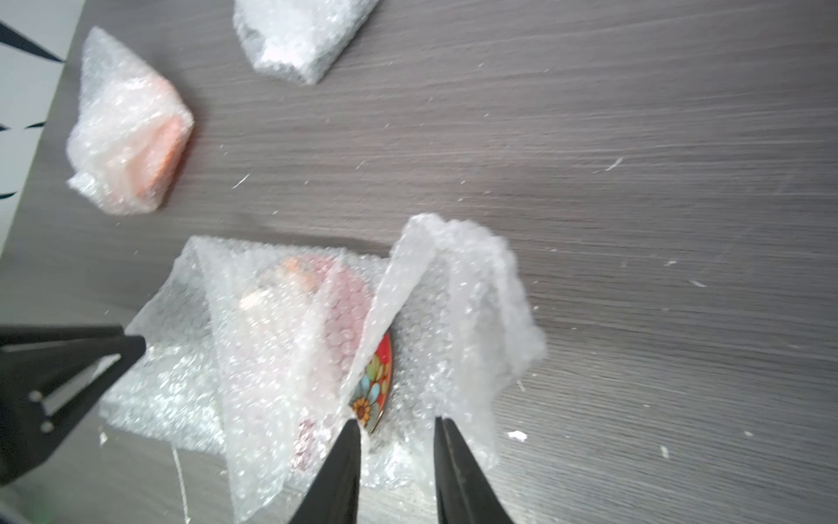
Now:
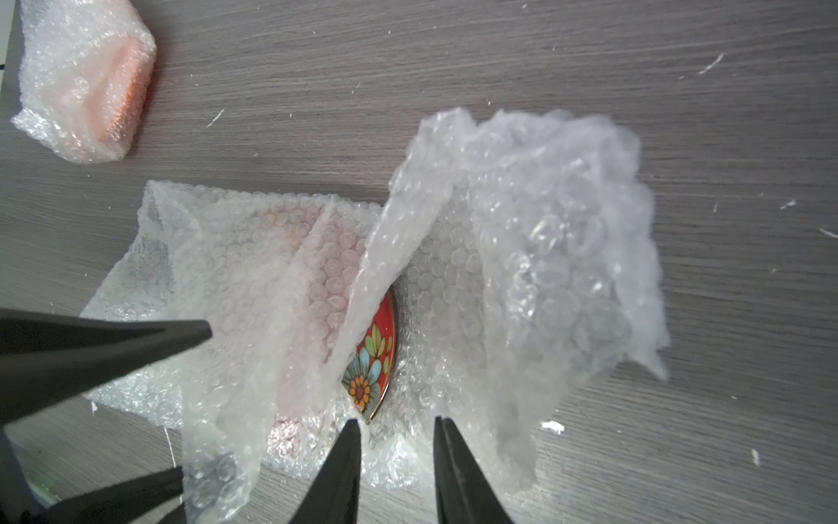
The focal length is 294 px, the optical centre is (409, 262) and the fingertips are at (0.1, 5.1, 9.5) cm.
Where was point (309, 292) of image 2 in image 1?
[326, 327]
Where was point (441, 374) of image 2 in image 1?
[430, 391]
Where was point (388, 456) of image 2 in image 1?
[387, 460]
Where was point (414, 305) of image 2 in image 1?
[408, 336]
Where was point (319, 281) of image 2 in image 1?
[333, 317]
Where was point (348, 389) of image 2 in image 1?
[352, 408]
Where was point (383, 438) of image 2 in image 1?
[381, 449]
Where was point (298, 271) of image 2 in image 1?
[316, 310]
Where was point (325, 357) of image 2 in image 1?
[340, 377]
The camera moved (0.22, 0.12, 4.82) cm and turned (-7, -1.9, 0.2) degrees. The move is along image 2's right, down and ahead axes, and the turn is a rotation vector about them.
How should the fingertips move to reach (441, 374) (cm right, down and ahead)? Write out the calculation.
In image 1: (430, 391)
Lens distortion: small, but non-square pixels can throw off triangulation
Depth by eye ≈ 15.0 cm
Right of the camera ≈ 1.6 cm
Down from the camera ≈ 5.3 cm
Offset = (right, down, depth) - fingertips = (1.6, 5.3, 15.0) - (0.1, 5.1, 9.5) = (1.5, 0.2, 5.5) cm
Between the fingers? no
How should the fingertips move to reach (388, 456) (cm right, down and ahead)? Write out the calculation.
In image 1: (387, 460)
Lens distortion: small
Corrected for the turn = (387, 460) rotated by (7, 1.9, -0.2) degrees = (399, 411)
Disparity in y = 411 - 456 = -45 px
Pixels from centre = 411 - 262 = 149 px
Depth = (focal length * move down - pixels from centre * move ahead) / disparity = (294 * 0.12 - 149 * 4.82) / (-45) = (35.28 - 718.18) / (-45) = -682.9 / (-45) = 15.2 cm
Right of the camera ≈ -1.1 cm
Down from the camera ≈ 9.4 cm
Offset = (right, down, depth) - fingertips = (-1.1, 9.4, 15.2) - (0.1, 5.1, 9.5) = (-1.2, 4.3, 5.7) cm
Between the fingers? no
